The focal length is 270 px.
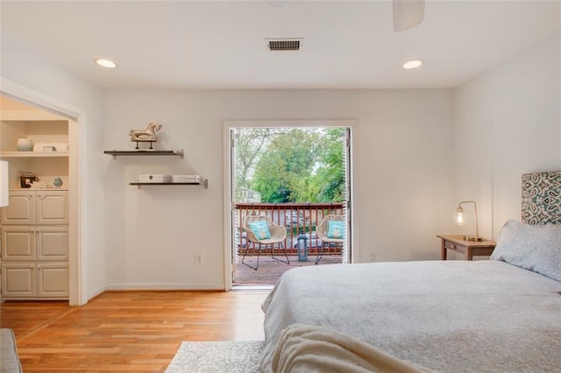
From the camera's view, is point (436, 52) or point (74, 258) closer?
point (436, 52)

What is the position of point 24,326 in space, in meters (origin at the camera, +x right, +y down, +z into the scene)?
(-2.35, 1.28, 2.46)

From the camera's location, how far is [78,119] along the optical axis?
9.51 ft

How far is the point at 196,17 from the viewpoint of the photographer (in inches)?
73.8

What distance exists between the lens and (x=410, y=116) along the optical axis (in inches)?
130

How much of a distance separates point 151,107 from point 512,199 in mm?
3982

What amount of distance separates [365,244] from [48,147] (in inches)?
153

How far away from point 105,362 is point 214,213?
67.8 inches

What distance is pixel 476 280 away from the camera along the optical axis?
5.51ft

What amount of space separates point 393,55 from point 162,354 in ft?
10.3

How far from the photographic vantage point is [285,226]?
5.39 metres

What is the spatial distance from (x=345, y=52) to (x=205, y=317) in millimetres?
2776

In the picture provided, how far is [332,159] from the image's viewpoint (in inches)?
233

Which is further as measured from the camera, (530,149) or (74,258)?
(74,258)

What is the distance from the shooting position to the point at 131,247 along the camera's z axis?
329cm

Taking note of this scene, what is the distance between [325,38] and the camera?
2145 millimetres

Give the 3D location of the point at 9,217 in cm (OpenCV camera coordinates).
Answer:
(-302, 35, 299)

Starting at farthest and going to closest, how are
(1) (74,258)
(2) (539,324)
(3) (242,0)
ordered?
1. (1) (74,258)
2. (3) (242,0)
3. (2) (539,324)

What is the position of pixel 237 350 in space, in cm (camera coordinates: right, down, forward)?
(-33, 124, 203)

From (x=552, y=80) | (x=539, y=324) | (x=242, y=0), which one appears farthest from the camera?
(x=552, y=80)

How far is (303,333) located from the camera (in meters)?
1.07

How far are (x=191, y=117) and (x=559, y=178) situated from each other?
11.6 ft
